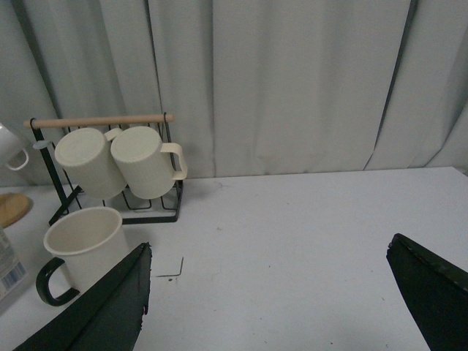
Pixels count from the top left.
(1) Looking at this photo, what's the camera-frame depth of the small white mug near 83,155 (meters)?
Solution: 0.420
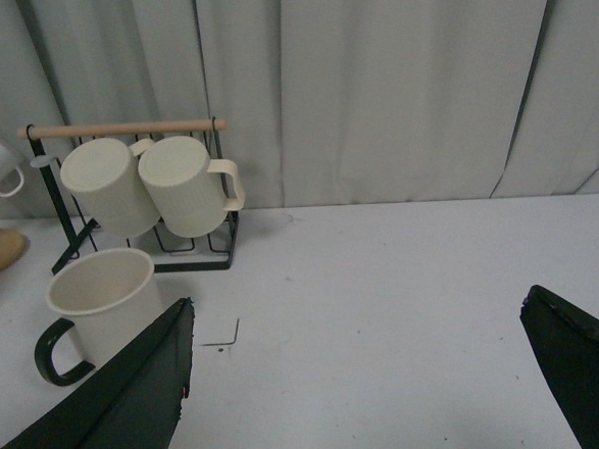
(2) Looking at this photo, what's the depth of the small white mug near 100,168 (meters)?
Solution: 0.426
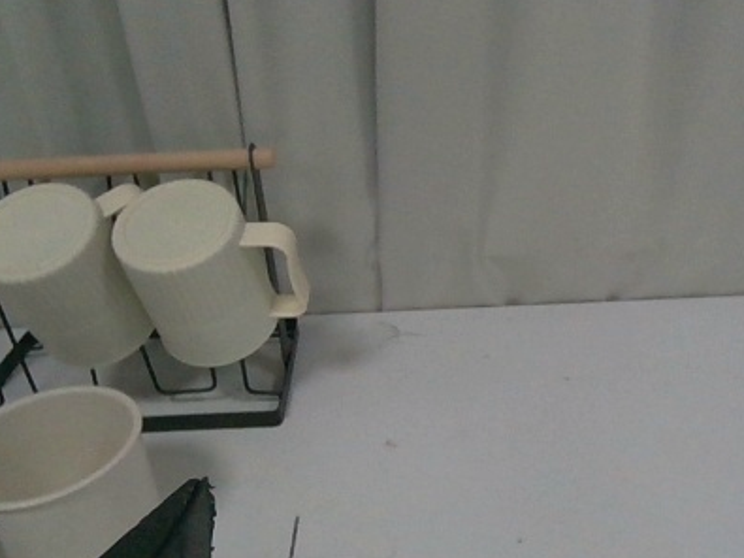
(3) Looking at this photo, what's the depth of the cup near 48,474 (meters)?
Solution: 0.424
